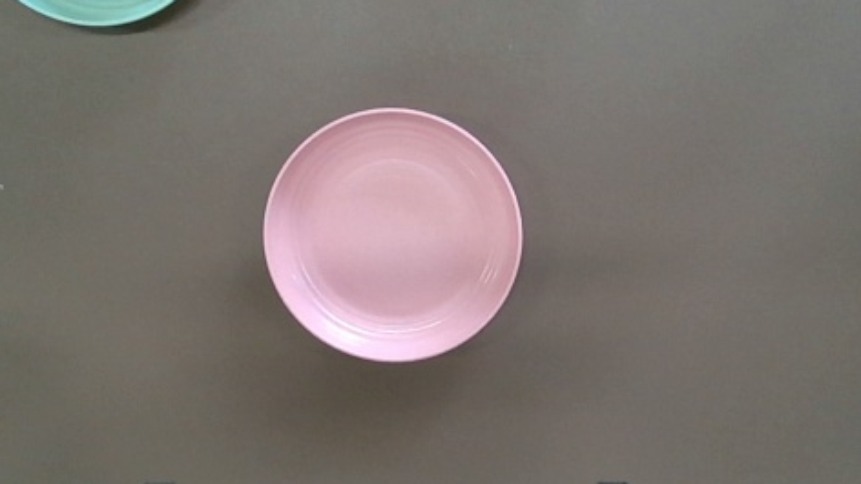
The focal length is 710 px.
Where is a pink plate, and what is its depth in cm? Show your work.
Pixel: (391, 236)
Edges: (263, 235), (522, 235)
Size in the image = 522 - 263 = 259 px
Actual size ~ 19.8 cm
Depth = focal length * actual size / size in the image = 710 * 19.8 / 259 = 54.3 cm
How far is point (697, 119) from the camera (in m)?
0.55
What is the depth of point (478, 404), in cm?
59.0
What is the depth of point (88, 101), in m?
0.55
